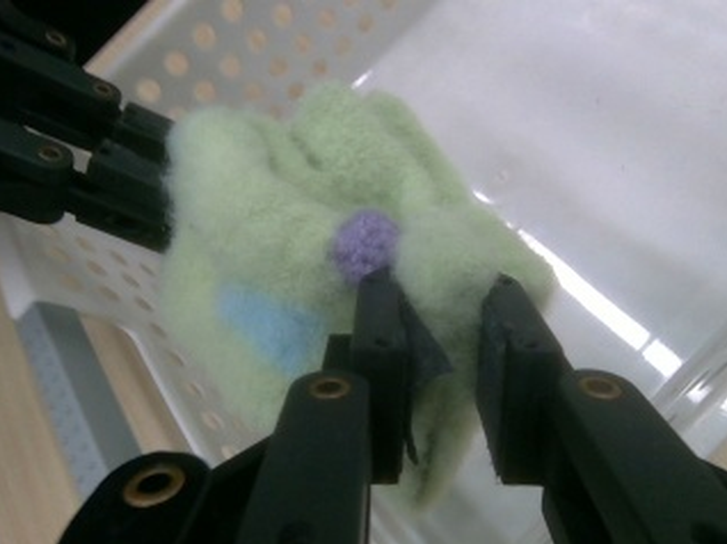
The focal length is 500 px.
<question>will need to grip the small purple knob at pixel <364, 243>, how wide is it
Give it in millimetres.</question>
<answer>I'd put it at 14 mm.</answer>
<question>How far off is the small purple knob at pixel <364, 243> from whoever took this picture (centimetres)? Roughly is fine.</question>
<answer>I'd say 10 cm.</answer>
